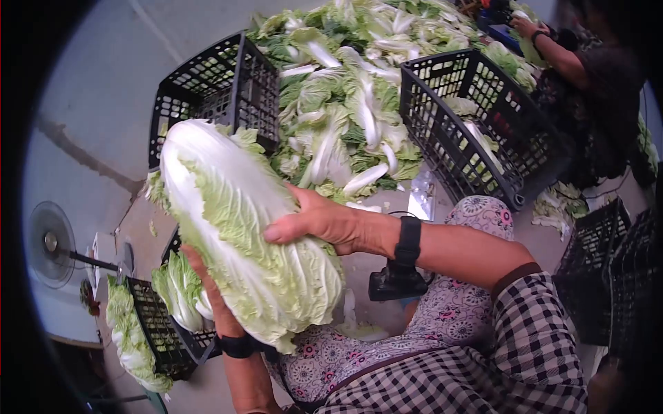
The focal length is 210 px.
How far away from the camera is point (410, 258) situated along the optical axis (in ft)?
0.74

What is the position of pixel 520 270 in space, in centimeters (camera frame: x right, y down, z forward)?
(19.9, 6.8, 18.0)

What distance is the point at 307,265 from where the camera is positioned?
20.3 cm

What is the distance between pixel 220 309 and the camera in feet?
0.64

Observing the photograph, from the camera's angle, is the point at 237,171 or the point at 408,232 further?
the point at 408,232

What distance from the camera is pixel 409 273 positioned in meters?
0.23

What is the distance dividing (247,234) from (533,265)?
32.0 centimetres

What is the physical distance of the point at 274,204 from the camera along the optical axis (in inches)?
7.80

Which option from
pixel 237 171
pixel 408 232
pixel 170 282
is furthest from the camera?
pixel 170 282

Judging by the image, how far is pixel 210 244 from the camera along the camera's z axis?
6.52 inches

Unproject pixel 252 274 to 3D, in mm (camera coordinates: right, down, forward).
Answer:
(-86, 56, 169)

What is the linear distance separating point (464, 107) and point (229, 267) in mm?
843

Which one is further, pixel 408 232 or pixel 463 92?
pixel 463 92

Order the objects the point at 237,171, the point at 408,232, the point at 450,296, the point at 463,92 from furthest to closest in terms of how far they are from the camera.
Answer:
the point at 463,92 > the point at 450,296 > the point at 408,232 > the point at 237,171

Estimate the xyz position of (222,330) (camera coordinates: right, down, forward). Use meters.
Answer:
(-0.157, 0.148, 0.197)

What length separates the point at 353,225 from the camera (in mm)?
217

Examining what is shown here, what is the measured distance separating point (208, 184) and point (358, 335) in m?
0.58

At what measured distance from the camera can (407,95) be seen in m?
0.55

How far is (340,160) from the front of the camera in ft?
2.13

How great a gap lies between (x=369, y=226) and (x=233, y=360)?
0.26 metres

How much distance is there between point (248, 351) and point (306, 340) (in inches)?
4.77

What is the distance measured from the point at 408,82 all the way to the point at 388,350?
0.65 metres
